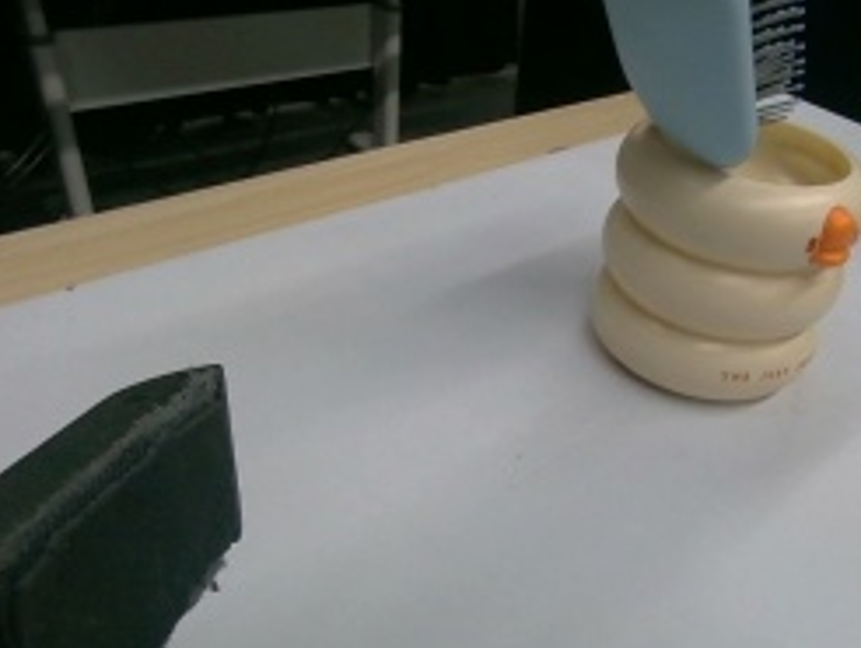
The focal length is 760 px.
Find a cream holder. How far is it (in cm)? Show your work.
Location: (733, 239)
Opposite edges: (603, 234), (840, 279)
Span in pixels = sqrt((840 - 603)**2 + (279 - 234)**2) = 241 px
True span ~ 9.6 cm
Depth = focal length * true span / span in pixels = 760 * 9.6 / 241 = 30.3 cm
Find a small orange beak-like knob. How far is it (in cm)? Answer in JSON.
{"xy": [831, 246], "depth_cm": 27.3}
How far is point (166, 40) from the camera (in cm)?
148.6
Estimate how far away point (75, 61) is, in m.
1.399
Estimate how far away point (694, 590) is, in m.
0.249
